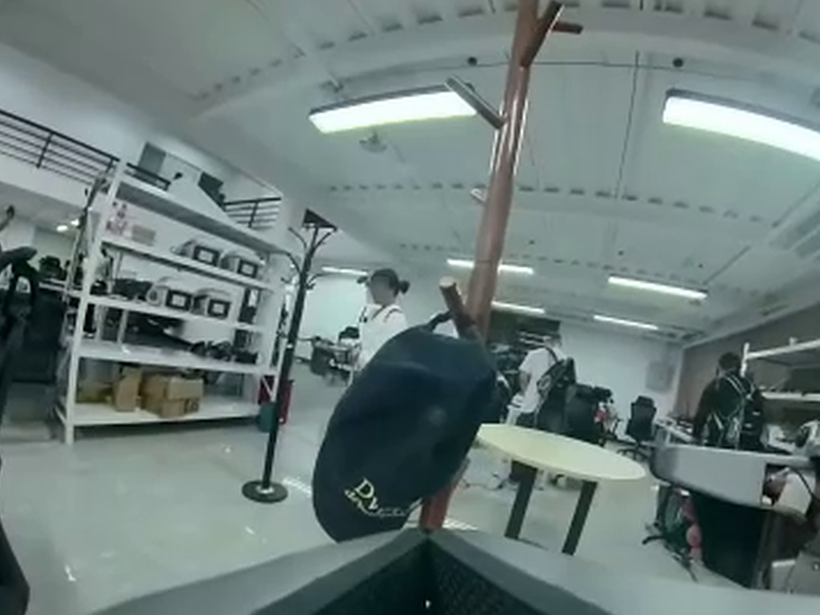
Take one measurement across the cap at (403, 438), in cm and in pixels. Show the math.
True span ~ 12.3 cm
Edge pixels: (339, 399), (455, 470)
Apparent span = sqrt((455 - 339)**2 + (470 - 399)**2) = 136 px
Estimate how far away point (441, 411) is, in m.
0.276
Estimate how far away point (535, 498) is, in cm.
321.1
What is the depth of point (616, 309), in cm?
546.3
